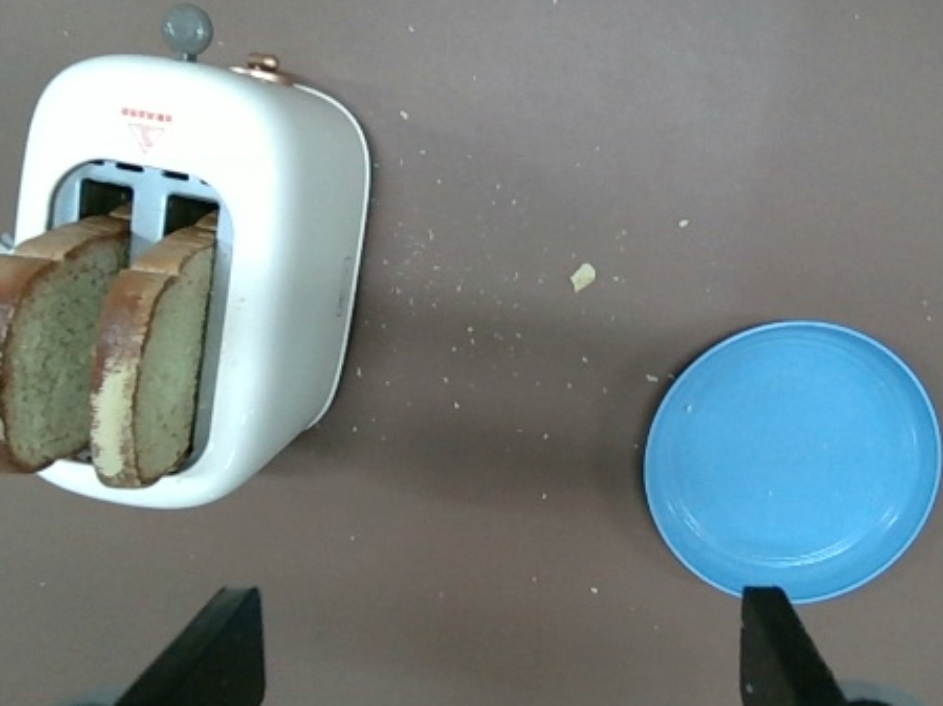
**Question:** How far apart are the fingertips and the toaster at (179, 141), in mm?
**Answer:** The toaster at (179, 141) is 296 mm away.

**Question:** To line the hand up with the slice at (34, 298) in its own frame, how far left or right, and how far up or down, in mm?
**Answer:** In gripper coordinates, pointing the fingers straight at the slice at (34, 298) calls for a shift of 202 mm to the left and 48 mm up.

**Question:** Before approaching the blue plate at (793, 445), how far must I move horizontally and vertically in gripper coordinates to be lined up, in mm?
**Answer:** You'd move 171 mm to the right and 72 mm down.

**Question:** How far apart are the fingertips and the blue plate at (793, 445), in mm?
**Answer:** The blue plate at (793, 445) is 427 mm away.

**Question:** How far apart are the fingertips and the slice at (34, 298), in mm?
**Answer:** The slice at (34, 298) is 267 mm away.

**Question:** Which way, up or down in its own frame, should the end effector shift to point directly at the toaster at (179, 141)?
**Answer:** For pointing at the toaster at (179, 141), the required vertical shift in the gripper's own frame is up.

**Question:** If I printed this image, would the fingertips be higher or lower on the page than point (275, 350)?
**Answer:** In the image, the fingertips appear lower than point (275, 350).

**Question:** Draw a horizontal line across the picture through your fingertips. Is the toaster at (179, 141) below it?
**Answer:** No.

